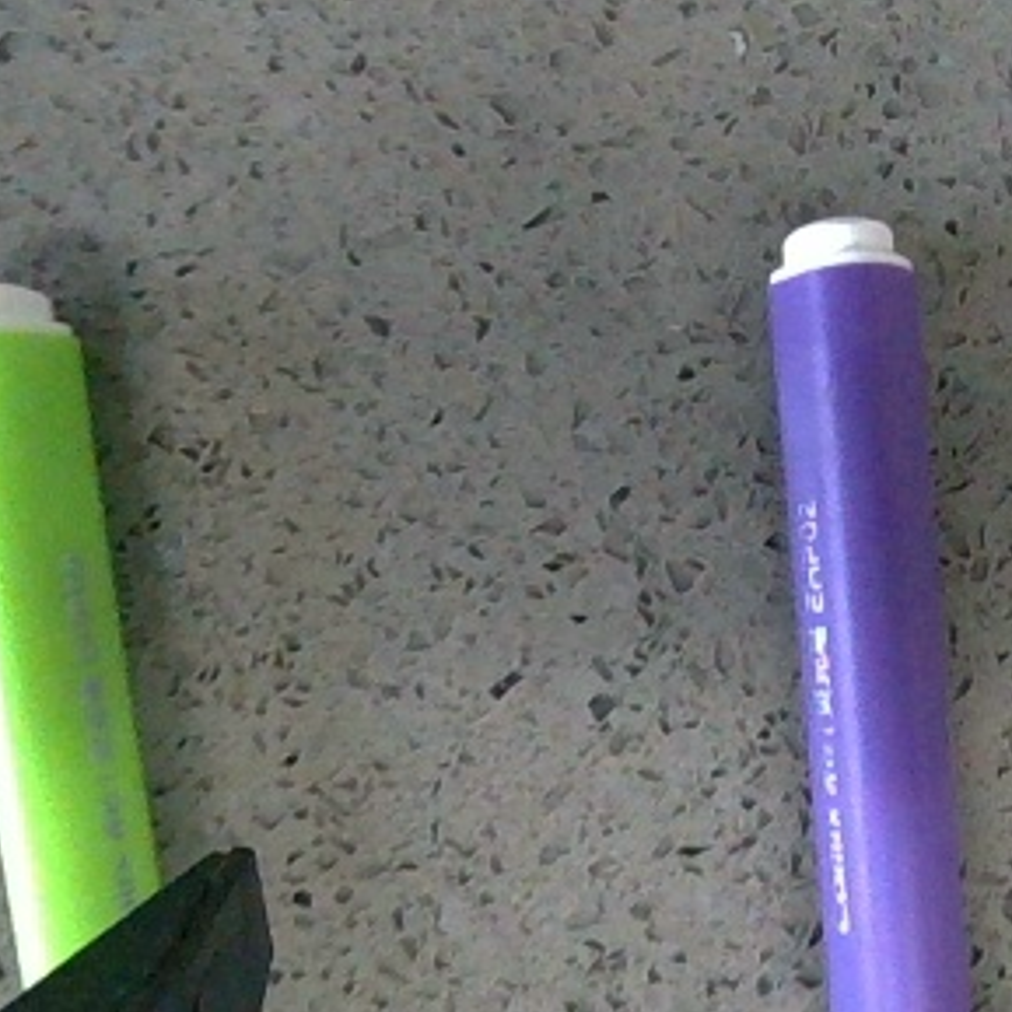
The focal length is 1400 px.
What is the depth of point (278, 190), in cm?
15.3
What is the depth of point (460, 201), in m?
0.153
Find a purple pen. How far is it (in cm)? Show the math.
Location: (842, 299)
Endpoints: (815, 836), (955, 825)
Size in the image = sqrt((955 - 815)**2 + (836 - 825)**2) = 140 px
True size ~ 1.5 cm
Distance = focal length * true size / size in the image = 1400 * 1.5 / 140 = 15.0 cm
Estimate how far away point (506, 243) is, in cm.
15.3
